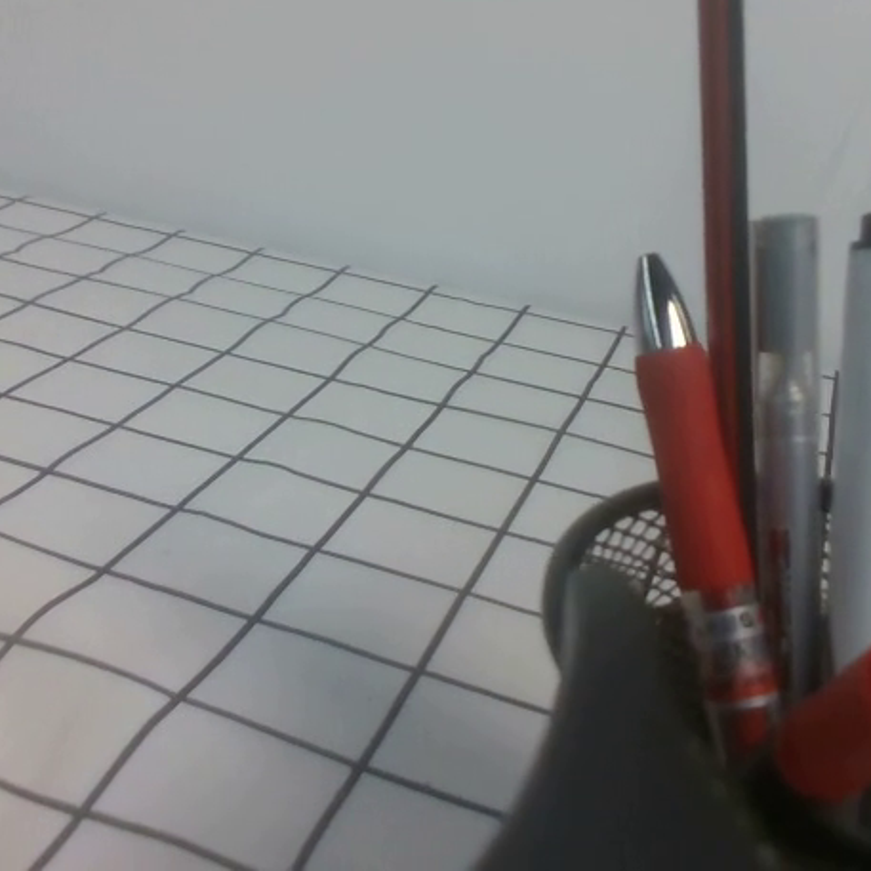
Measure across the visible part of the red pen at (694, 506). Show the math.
Physical size ≈ 1.1 cm
Edges: (665, 513), (736, 498)
Apparent size = √((736 - 665)² + (513 - 498)²) = 73 px
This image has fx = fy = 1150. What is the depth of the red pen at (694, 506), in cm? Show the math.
Distance from the camera = focal length · physical size / apparent size = 1150 · 1.1 / 73 = 17.3 cm
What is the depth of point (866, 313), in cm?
18.0
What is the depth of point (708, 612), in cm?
18.1
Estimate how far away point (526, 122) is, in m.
0.540
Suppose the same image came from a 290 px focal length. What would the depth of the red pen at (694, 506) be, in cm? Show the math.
Distance from the camera = focal length · physical size / apparent size = 290 · 1.1 / 73 = 4.4 cm
